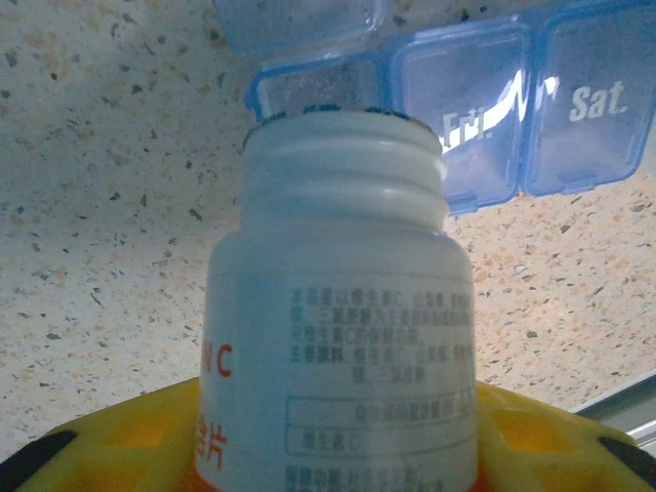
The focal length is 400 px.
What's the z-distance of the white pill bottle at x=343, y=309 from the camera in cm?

5.8 cm

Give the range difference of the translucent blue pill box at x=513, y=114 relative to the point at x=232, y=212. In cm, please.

-3.2 cm

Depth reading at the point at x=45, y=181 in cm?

10.6 cm

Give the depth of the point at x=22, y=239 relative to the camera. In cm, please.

11.6 cm

